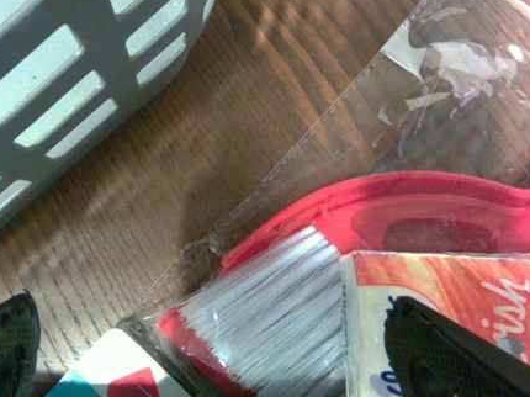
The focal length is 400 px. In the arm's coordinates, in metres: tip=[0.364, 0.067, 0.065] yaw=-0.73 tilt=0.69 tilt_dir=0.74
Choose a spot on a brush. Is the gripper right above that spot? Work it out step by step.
Brush: at (271, 305)
Spot straight below the gripper: (196, 297)
Offset right in the picture ≈ 0.029 m
Offset up in the picture ≈ -0.002 m
Picture right, in the arm's axes = (cos(yaw), sin(yaw)) = (cos(-0.73), sin(-0.73)) = (0.745, -0.667)
Picture up, in the arm's axes = (-sin(yaw), cos(yaw)) = (0.667, 0.745)
Move = offset right × picture right + offset up × picture up = 0.029 × (0.745, -0.667) + (-0.002) × (0.667, 0.745) = (0.020, -0.021) m
Goal = tip + move = (0.364, 0.067) + (0.020, -0.021) = (0.384, 0.046) m
Length of the move = √(0.020² + (-0.021)²) = 0.029 m
Lined up (within 0.02 m)? 0.029 ≥ 0.02, so no
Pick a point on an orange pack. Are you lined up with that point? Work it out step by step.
Orange pack: at (467, 311)
Spot straight below the gripper: (196, 297)
Offset right in the picture ≈ 0.080 m
Offset up in the picture ≈ -0.001 m
Picture right, in the arm's axes = (cos(yaw), sin(yaw)) = (cos(-0.73), sin(-0.73)) = (0.745, -0.667)
Picture up, in the arm's axes = (-sin(yaw), cos(yaw)) = (0.667, 0.745)
Move = offset right × picture right + offset up × picture up = 0.080 × (0.745, -0.667) + (-0.001) × (0.667, 0.745) = (0.059, -0.054) m
Goal = tip + move = (0.364, 0.067) + (0.059, -0.054) = (0.423, 0.013) m
Length of the move = √(0.059² + (-0.054)²) = 0.080 m
Lined up (within 0.02 m)? 0.080 ≥ 0.02, so no
